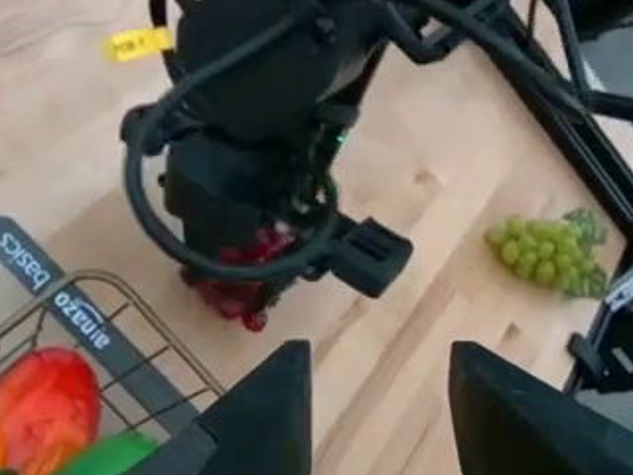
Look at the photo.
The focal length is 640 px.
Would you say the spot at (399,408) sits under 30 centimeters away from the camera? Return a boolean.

false

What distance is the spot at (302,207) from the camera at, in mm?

Approximately 329 millimeters.

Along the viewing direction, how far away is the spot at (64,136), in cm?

43.7 centimeters.

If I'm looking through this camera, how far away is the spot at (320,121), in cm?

31.2 centimeters.

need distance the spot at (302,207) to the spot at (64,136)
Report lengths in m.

Roughly 0.204 meters.

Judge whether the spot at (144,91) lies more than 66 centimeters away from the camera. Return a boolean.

false

